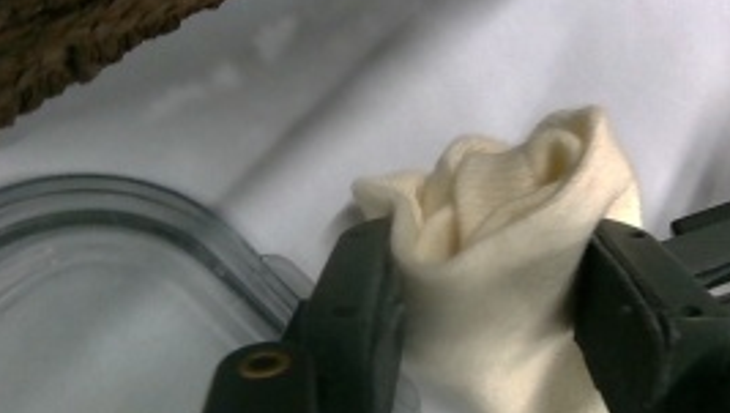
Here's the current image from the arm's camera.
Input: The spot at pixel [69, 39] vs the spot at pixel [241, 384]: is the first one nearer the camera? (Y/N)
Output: N
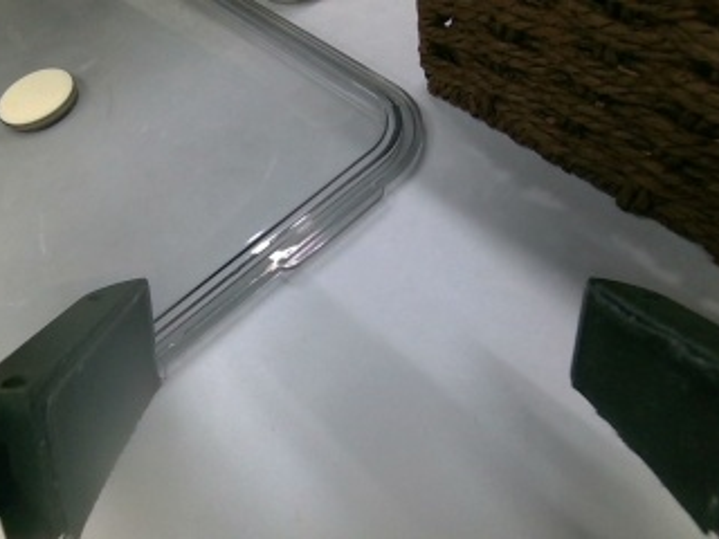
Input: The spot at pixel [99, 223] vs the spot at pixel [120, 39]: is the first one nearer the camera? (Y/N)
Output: Y
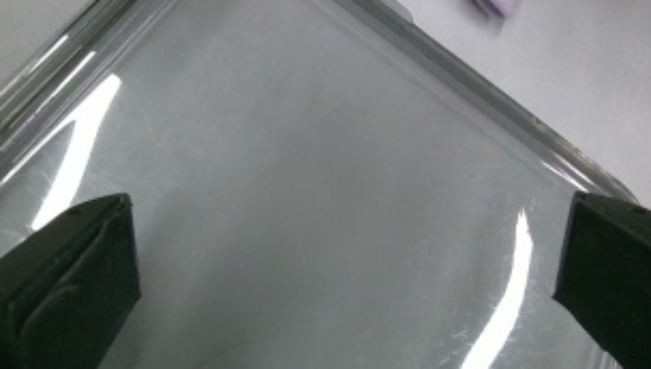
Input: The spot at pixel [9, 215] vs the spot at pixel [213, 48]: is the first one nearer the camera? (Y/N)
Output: Y
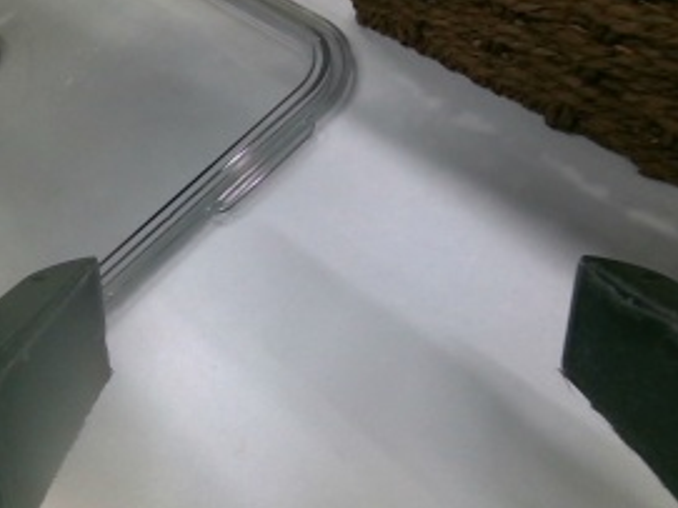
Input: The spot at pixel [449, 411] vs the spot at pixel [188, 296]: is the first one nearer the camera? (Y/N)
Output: Y
